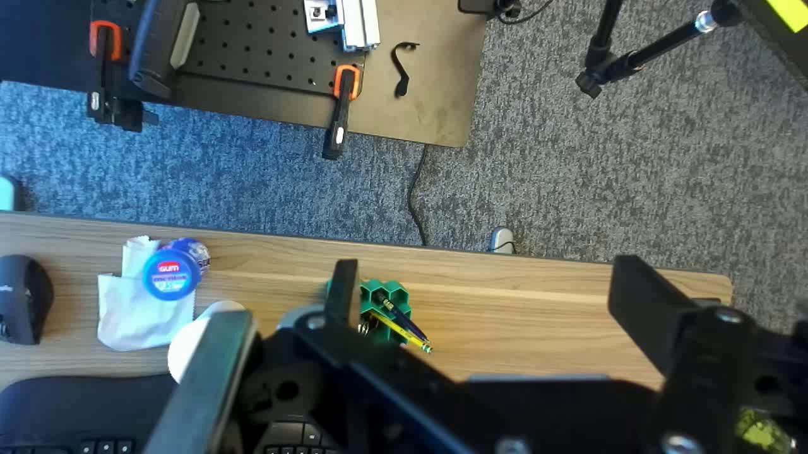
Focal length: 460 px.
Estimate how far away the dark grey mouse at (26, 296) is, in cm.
51.8
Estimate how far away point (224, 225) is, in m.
1.28
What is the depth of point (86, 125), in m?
1.18
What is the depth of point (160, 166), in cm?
122.6
